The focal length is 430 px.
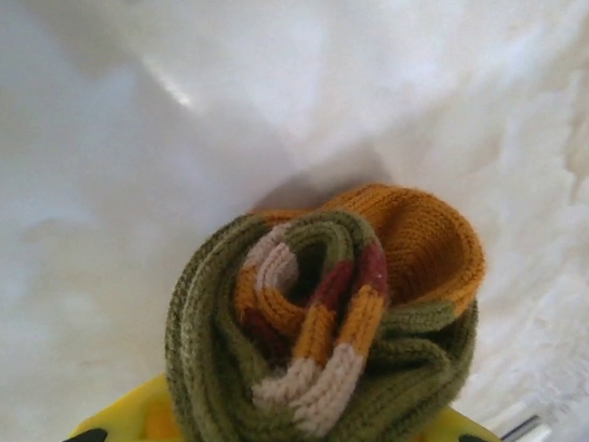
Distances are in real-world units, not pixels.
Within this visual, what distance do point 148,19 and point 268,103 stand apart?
2.5 cm

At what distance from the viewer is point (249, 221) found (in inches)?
3.42

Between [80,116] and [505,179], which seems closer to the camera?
[80,116]

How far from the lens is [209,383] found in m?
0.063

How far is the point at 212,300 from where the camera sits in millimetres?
73

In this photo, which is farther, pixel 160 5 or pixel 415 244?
pixel 415 244

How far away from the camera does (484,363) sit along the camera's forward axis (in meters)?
0.219

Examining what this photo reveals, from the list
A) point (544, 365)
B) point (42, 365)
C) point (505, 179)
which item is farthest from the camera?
point (544, 365)

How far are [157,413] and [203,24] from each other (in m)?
0.063

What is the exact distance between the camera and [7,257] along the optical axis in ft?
0.227

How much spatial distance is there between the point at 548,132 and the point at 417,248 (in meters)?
0.071

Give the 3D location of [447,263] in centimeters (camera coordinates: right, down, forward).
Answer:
(3.0, 0.8, 8.5)

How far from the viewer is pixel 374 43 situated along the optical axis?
8.3 cm

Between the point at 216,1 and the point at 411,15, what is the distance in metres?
0.040

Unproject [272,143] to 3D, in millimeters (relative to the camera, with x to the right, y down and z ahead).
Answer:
(-4, -15, 84)

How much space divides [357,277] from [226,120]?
0.036 metres

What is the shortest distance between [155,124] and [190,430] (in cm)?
4.8

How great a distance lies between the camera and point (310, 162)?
91mm

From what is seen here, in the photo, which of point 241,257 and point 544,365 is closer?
point 241,257

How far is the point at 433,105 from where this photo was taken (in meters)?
0.100

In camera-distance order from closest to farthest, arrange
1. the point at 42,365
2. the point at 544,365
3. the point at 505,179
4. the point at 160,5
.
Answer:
the point at 160,5
the point at 42,365
the point at 505,179
the point at 544,365

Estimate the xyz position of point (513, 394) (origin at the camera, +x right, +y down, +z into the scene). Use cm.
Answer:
(14.5, 11.5, 28.2)

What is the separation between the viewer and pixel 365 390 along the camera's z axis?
0.064m
